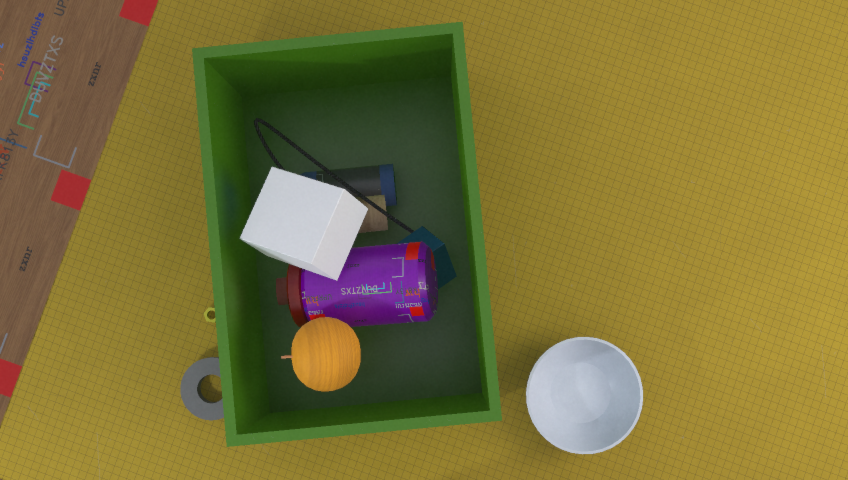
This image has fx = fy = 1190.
Along the camera's viewing axis, the jar at x=369, y=287 is 1.2 m out.
Measured from the camera, the box at x=304, y=222 is 1.1 m away.
The jar at x=369, y=287 lies at a distance from the box at x=304, y=222 of about 0.1 m.
The depth of the bowl at x=584, y=395 is 1.3 m.
The range from the camera to point x=173, y=195 is 1.4 m.
From point x=602, y=437 to point x=392, y=95 it is 0.4 m.
